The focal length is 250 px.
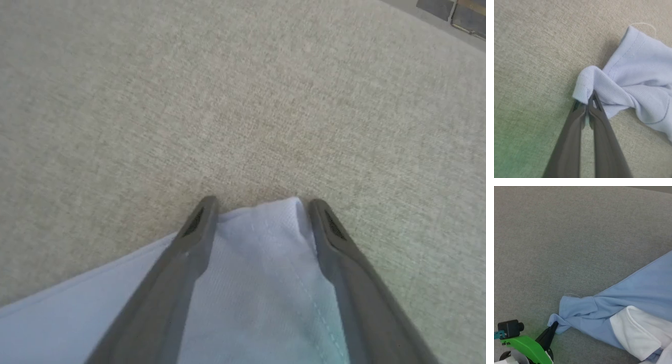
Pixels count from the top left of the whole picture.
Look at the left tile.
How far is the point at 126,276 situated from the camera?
99 millimetres

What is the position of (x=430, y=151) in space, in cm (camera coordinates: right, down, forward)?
(8.5, -1.4, 10.8)

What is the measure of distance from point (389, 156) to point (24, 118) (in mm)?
160

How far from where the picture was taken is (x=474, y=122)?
11.1 cm

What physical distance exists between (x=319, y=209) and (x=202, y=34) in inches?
3.70

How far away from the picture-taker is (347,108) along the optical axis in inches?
4.32

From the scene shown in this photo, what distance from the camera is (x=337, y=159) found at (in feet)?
0.349

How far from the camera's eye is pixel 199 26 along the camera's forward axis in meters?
0.115

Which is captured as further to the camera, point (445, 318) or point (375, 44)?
point (375, 44)

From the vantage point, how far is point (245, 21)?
4.61 inches

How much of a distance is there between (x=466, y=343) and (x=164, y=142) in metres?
0.151

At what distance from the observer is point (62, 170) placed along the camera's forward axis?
0.105 meters

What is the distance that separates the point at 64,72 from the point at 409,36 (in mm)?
166

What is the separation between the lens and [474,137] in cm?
11.0

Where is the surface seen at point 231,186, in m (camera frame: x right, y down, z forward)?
(-0.005, 0.002, 0.105)
